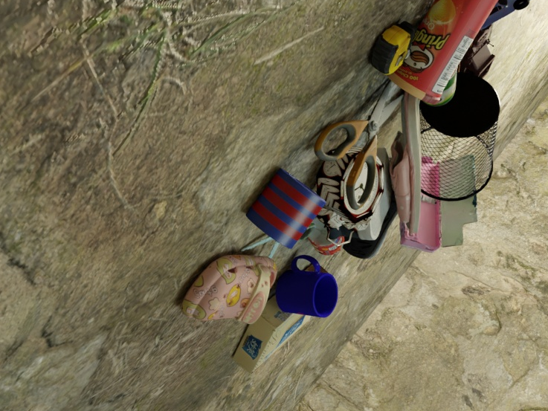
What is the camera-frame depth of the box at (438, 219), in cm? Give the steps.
Opposite edges: (402, 223), (470, 223)
Physical size parallel to the image plane ≈ 13.9 cm
Size in the image = 470 − 402 = 68 px
Focal length ≈ 680 px
Distance = focal length × physical size ÷ size in the image = 680 × 13.9 ÷ 68 = 139.0 cm
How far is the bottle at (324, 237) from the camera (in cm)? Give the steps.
Opposite edges: (310, 228), (340, 250)
Physical size parallel to the image plane ≈ 6.8 cm
Size in the image = √((340 − 310)² + (250 − 228)²) = 37 px
Distance = focal length × physical size ÷ size in the image = 680 × 6.8 ÷ 37 = 125.0 cm
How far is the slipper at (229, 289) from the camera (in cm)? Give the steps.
Opposite edges: (188, 289), (271, 289)
Physical size parallel to the image plane ≈ 11.3 cm
Size in the image = 271 − 188 = 83 px
Distance = focal length × physical size ÷ size in the image = 680 × 11.3 ÷ 83 = 92.6 cm
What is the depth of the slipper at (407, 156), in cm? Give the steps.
Opposite edges: (407, 92), (409, 235)
Physical size parallel to the image plane ≈ 25.2 cm
Size in the image = √((409 − 407)² + (235 − 92)²) = 143 px
Distance = focal length × physical size ÷ size in the image = 680 × 25.2 ÷ 143 = 119.8 cm
